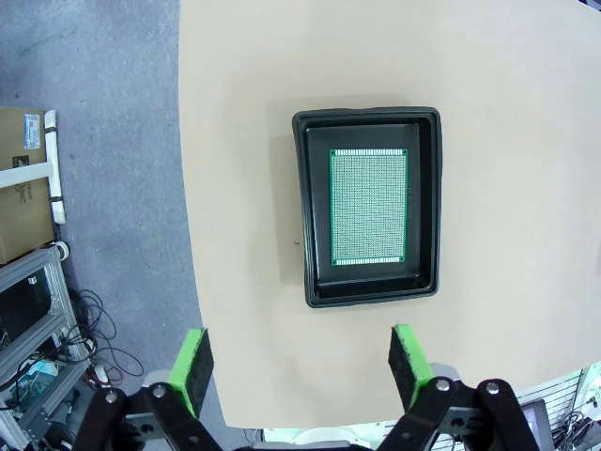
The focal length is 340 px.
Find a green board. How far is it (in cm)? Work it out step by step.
Location: (368, 178)
Endpoints: (368, 150), (370, 263)
Size in the image = sqrt((370 - 368)^2 + (263 - 150)^2) = 113 px
Real size: about 11.8 cm
Depth = focal length * real size / size in the image = 340 * 11.8 / 113 = 35.5 cm
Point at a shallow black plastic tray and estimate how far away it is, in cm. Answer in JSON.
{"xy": [399, 127], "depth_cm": 31.5}
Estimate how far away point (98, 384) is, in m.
1.449
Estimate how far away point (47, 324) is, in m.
1.057
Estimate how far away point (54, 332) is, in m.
1.121
